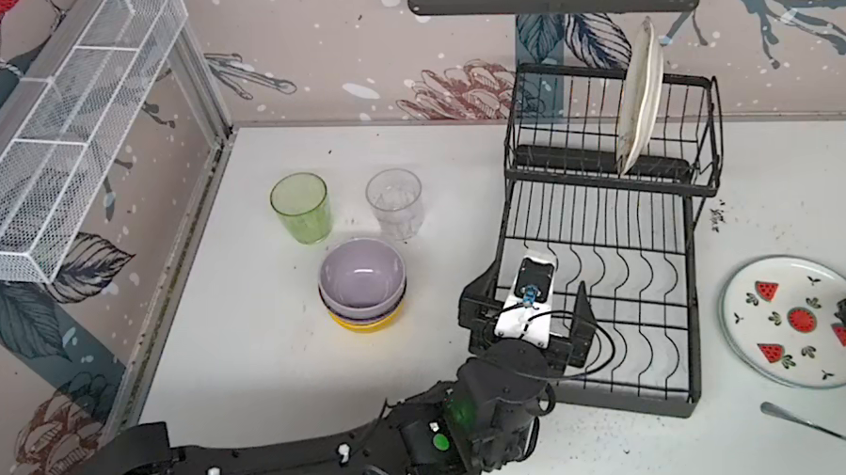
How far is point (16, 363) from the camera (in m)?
0.785
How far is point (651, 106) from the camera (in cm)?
77.7
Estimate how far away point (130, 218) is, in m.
1.017
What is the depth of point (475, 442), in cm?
56.5
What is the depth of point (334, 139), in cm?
123.0
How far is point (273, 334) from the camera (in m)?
0.974
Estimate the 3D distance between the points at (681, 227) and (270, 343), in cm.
62.9
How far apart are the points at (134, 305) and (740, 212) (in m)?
0.948
